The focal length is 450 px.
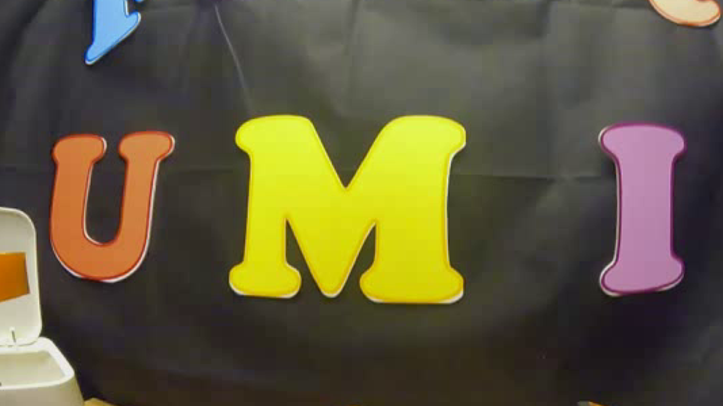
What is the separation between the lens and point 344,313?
0.65 m

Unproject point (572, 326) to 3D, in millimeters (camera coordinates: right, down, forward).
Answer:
(326, 226, 604)

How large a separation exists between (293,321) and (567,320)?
437 mm

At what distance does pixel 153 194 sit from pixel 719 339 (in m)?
1.07

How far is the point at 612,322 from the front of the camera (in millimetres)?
596

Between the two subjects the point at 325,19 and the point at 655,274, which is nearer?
the point at 655,274

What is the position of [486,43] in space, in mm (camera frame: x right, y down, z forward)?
(208, -326, 705)

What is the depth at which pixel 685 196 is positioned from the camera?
596mm

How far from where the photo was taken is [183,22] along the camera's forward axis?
768mm

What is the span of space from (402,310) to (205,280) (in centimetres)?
33.4

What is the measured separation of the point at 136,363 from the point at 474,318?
631mm

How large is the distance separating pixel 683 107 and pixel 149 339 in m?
1.09

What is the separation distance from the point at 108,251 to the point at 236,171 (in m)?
0.31

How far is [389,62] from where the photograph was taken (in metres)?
0.71

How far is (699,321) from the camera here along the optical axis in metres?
0.57

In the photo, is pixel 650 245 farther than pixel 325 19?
No

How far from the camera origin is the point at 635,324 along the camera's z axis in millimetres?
589

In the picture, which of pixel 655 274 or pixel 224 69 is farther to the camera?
pixel 224 69

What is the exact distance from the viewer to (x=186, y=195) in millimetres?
717

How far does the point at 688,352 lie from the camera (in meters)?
0.57

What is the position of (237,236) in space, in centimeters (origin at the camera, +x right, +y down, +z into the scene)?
(-20.6, 5.9, 69.3)
